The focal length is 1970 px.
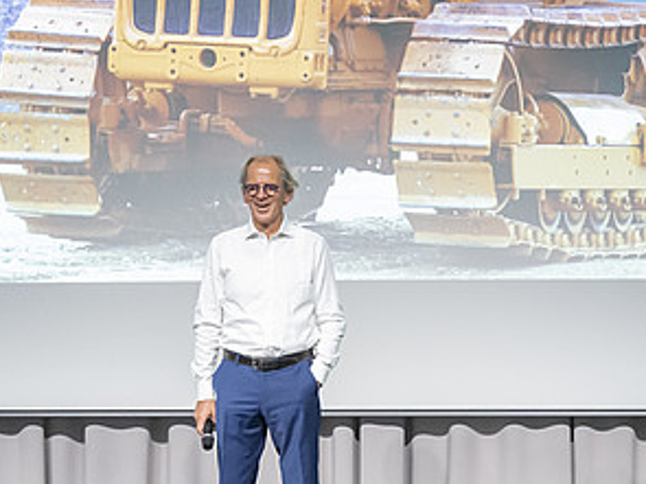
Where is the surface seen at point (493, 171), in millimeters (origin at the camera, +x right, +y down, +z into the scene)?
(587, -241, 6773)

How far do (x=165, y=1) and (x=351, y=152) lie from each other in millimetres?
830

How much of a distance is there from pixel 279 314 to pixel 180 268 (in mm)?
1084

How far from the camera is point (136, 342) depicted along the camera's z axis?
22.5ft

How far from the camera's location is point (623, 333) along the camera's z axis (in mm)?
6781

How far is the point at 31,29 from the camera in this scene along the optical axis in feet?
22.5

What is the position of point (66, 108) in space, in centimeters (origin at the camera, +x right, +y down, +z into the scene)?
(-89, -47, 685)

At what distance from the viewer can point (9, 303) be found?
6.88 m

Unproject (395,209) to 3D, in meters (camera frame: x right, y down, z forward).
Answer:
(0.25, -0.11, 6.77)

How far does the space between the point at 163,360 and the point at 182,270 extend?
32cm

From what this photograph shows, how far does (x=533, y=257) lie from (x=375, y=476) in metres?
0.93

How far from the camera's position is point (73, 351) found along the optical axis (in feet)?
22.5

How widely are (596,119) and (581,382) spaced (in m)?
0.90

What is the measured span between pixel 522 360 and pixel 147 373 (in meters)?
1.29

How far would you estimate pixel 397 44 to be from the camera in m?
6.81

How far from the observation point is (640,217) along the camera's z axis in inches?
267

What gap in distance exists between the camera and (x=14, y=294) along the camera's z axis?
6.87 meters

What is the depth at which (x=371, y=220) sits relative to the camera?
6776 mm
